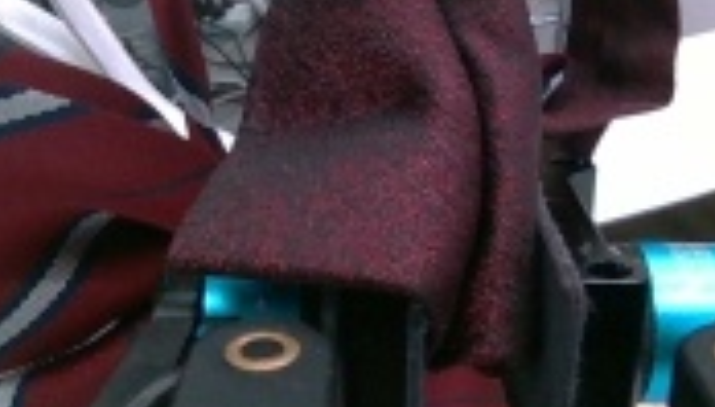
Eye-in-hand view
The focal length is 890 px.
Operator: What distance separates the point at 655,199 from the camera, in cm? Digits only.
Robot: 27.7
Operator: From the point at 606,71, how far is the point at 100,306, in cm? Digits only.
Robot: 9.5
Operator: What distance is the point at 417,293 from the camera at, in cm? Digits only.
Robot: 7.8
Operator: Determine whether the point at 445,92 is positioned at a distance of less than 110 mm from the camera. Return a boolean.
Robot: true
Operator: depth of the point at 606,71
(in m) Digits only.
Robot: 0.157
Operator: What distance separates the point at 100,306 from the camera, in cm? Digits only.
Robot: 11.8
